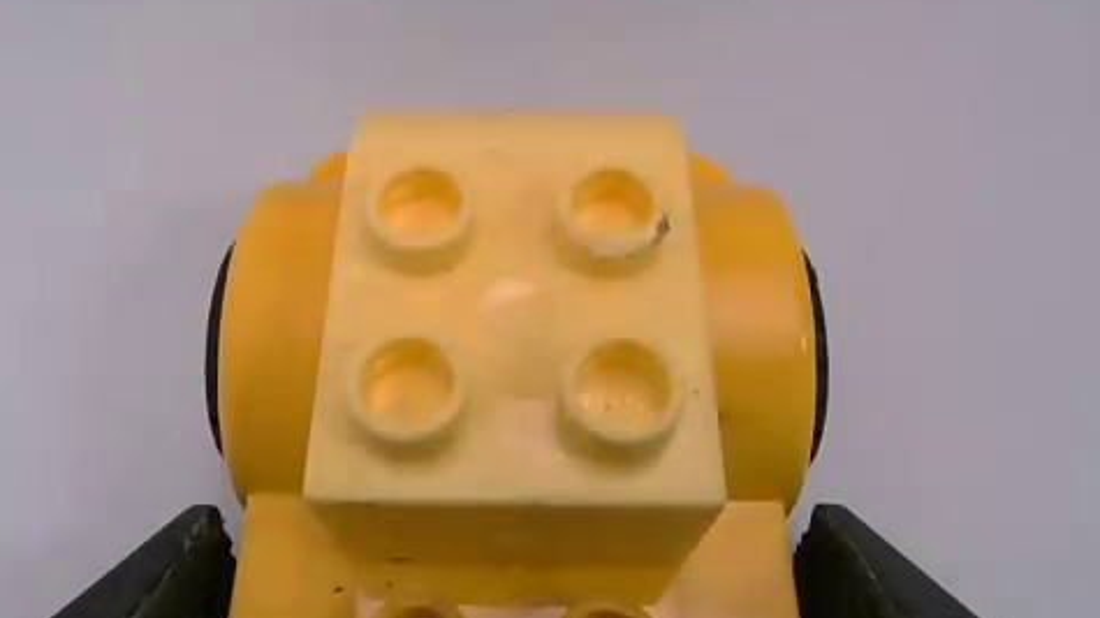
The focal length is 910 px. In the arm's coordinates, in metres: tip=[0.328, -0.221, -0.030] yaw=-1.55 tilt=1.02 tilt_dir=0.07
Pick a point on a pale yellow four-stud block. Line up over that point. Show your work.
Pale yellow four-stud block: pixel (517, 309)
Spot straight below the gripper: (501, 563)
Offset right in the image: about 0.003 m
Offset up in the image: about 0.013 m
Image right, in the arm's axes = (cos(yaw), sin(yaw)) = (cos(-1.55), sin(-1.55)) = (0.021, -1.000)
Image up, in the arm's axes = (-sin(yaw), cos(yaw)) = (1.000, 0.021)
Move = offset right * image right + offset up * image up = 0.003 * (0.021, -1.000) + 0.013 * (1.000, 0.021) = (0.013, -0.003) m
Target = tip + move = (0.328, -0.221) + (0.013, -0.003) = (0.341, -0.224) m
Distance to move = sqrt(0.013^2 + (-0.003)^2) = 0.013 m
Lined up before moving (within 0.02 m)? 0.013 < 0.02, so yes
